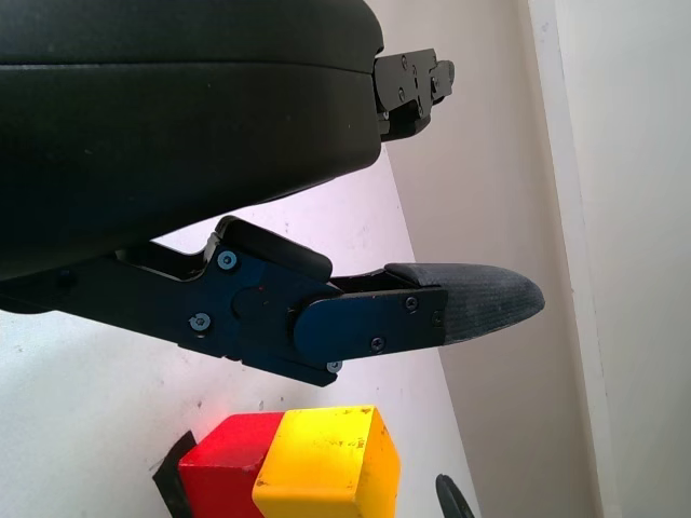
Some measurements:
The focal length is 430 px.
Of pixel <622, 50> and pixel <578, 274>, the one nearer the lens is pixel <622, 50>.
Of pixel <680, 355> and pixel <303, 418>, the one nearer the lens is pixel <303, 418>.
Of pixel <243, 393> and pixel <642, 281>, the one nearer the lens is pixel <243, 393>.
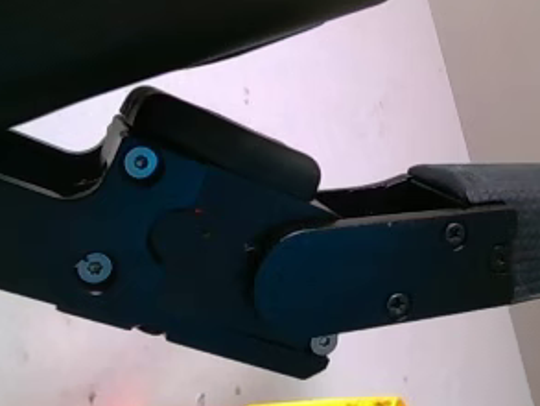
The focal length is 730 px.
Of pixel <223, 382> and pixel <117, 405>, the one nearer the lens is pixel <117, 405>.
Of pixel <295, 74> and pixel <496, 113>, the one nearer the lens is pixel <295, 74>.
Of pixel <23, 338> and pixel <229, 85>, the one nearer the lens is pixel <23, 338>.
